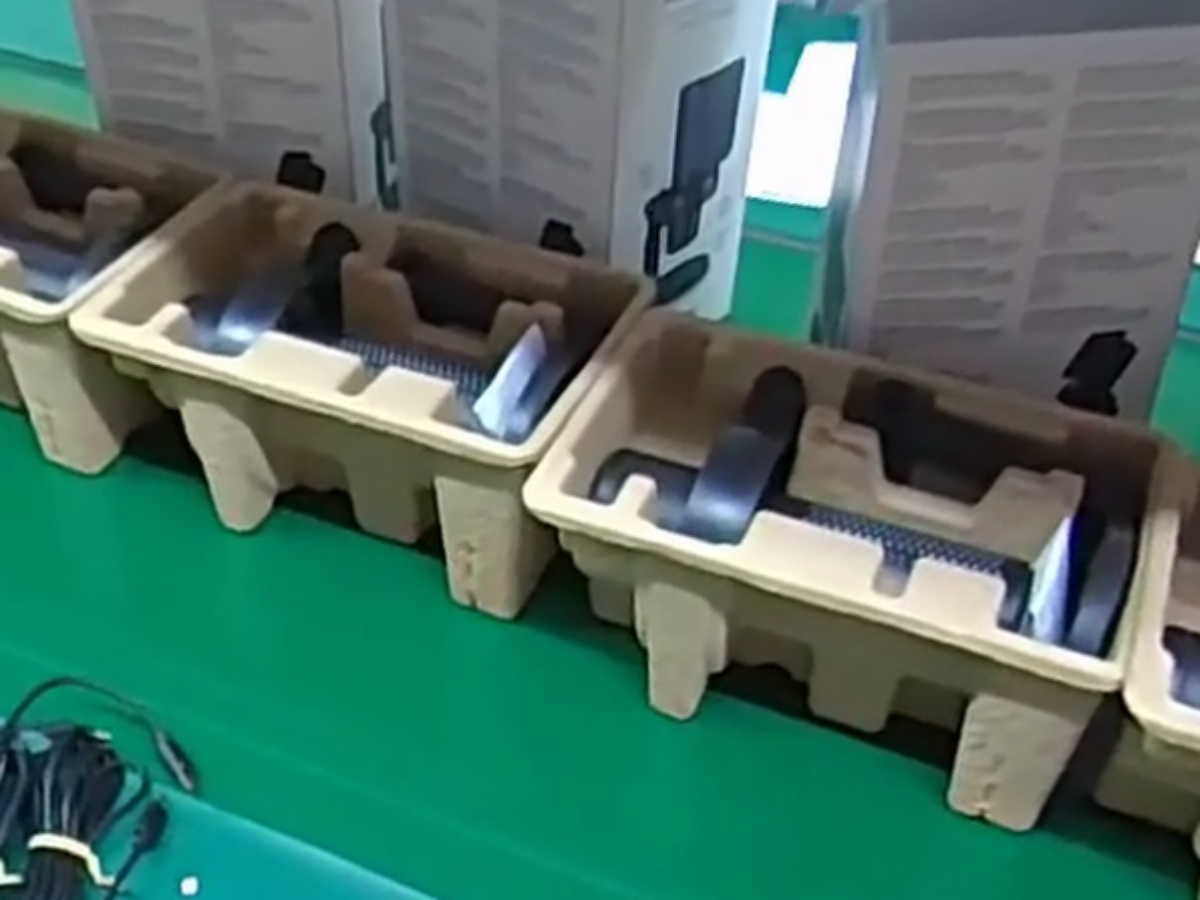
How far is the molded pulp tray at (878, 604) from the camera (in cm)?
59.5
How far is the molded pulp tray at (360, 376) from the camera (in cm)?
66.9
